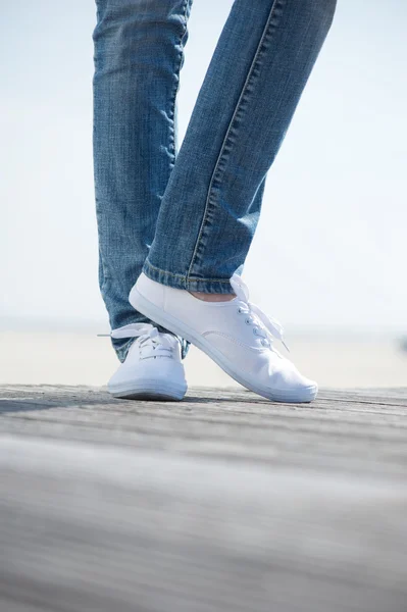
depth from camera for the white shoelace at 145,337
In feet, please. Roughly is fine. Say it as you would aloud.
four feet

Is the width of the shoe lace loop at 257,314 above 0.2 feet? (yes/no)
no

